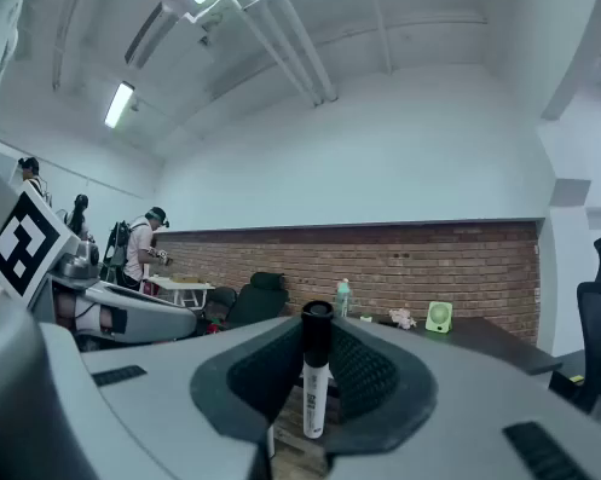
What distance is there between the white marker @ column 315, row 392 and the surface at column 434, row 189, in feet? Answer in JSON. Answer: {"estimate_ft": 4.6}
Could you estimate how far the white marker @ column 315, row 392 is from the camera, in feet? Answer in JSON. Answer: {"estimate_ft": 0.3}
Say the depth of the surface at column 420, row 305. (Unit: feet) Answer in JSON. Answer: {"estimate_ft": 3.6}
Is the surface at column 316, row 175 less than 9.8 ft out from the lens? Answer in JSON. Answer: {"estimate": true}
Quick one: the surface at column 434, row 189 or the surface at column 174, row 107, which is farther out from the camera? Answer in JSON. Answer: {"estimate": "surface at column 174, row 107"}
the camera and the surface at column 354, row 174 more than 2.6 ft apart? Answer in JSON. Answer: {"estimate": true}
